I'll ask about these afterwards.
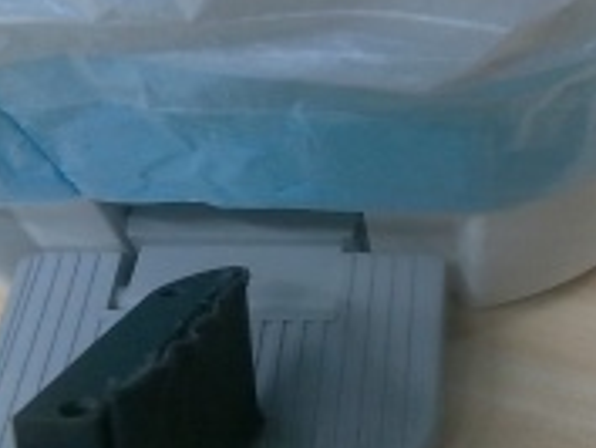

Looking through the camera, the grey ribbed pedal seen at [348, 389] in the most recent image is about 0.09 m away.
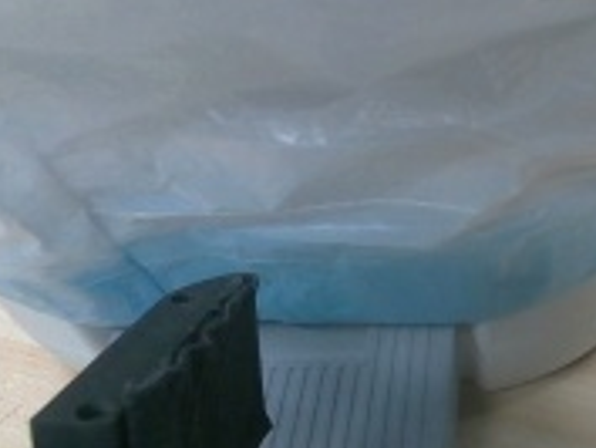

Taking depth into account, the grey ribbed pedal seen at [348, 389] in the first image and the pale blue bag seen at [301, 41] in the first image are 0.04 m apart.
